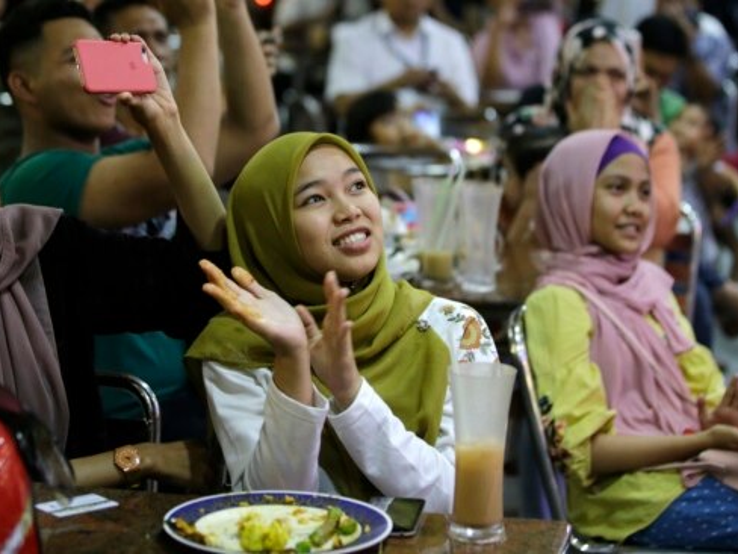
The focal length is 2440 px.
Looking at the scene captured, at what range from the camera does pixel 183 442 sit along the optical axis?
402cm

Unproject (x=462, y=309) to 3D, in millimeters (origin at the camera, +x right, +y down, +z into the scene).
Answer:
(155, 54, 4066)

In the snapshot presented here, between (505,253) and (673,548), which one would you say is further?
(505,253)

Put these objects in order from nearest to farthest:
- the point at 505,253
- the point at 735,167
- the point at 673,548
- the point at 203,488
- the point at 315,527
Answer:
the point at 315,527
the point at 203,488
the point at 673,548
the point at 505,253
the point at 735,167

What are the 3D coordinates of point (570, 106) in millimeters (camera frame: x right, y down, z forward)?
(641, -540, 7745)

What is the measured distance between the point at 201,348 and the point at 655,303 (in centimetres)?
174

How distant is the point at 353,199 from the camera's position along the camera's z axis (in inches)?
156

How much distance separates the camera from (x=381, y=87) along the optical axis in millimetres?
12537

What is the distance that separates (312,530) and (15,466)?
596 mm

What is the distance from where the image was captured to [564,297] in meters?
5.09

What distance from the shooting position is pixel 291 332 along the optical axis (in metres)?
3.33

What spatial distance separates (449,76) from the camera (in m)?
13.1

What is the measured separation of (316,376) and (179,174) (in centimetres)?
56

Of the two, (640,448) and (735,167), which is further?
(735,167)

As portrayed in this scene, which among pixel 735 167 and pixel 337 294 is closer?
pixel 337 294

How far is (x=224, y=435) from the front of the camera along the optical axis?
3.77 meters

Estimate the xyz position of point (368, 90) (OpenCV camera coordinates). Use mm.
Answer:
(-4, -971, 12682)

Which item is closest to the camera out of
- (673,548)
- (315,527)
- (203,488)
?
(315,527)

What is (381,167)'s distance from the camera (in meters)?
9.18

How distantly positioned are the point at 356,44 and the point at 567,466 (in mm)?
8272

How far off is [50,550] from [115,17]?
3.94m

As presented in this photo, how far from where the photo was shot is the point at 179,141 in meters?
4.21

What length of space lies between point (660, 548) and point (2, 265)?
59.3 inches
